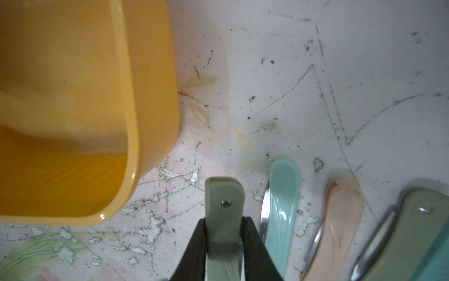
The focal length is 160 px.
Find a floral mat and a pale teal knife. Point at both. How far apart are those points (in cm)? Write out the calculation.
Floral mat: at (316, 73), depth ≈ 10.6 cm
Pale teal knife: at (282, 194), depth ≈ 11.7 cm
Gap across the image ≈ 8.2 cm
Depth gap = 11.7 - 10.6 = 1.1 cm
Distance = sqrt(gap across the image^2 + depth gap^2) = sqrt(8.2^2 + 1.1^2) = 8.3 cm
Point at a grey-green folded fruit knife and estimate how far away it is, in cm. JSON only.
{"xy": [223, 194], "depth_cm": 8.5}
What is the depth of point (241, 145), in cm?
12.6
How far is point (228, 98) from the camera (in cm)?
12.2
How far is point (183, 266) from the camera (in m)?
0.06
